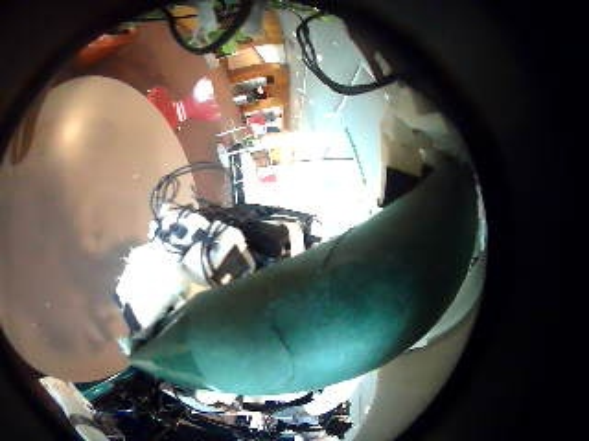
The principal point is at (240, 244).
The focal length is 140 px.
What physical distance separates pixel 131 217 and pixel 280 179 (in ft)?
12.03

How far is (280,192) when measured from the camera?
10.746ft

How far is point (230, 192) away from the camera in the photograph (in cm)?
301.4

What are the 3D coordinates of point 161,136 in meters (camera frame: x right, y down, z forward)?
(-0.304, -0.414, 0.392)

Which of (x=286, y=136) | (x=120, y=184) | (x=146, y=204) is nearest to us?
(x=120, y=184)

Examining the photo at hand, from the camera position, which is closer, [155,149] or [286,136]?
[155,149]

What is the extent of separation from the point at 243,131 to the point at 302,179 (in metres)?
2.03

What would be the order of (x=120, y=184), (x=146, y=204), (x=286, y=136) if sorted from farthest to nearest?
1. (x=286, y=136)
2. (x=146, y=204)
3. (x=120, y=184)

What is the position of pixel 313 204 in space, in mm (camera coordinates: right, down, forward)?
(1764, -953, 3005)

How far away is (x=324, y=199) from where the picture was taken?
9.539 feet

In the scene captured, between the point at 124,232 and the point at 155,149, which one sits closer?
the point at 124,232

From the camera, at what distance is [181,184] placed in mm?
516

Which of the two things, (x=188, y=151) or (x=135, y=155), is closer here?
(x=135, y=155)

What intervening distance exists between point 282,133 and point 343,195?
2771mm

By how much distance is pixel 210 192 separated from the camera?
2194 mm

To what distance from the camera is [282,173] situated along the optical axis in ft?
10.89

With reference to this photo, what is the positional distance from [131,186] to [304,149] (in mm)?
4720

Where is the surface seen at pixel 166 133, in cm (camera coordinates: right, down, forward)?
(-29.8, -45.1, 41.3)

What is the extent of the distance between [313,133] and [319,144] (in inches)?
17.62

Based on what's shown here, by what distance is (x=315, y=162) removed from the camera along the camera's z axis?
299.2 cm

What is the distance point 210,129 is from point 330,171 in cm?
297.5

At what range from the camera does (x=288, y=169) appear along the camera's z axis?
3.27 meters

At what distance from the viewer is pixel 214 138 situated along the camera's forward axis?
237.4cm
